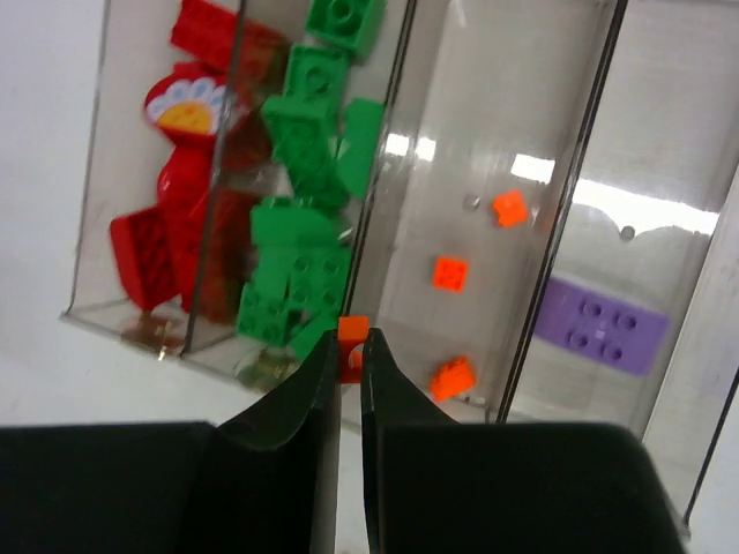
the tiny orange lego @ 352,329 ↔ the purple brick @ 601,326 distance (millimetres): 138
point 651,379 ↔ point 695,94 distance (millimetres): 140
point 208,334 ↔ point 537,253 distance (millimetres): 181
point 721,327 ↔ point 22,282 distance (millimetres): 453
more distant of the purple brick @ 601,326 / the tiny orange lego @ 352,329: purple brick
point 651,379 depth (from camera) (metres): 0.231
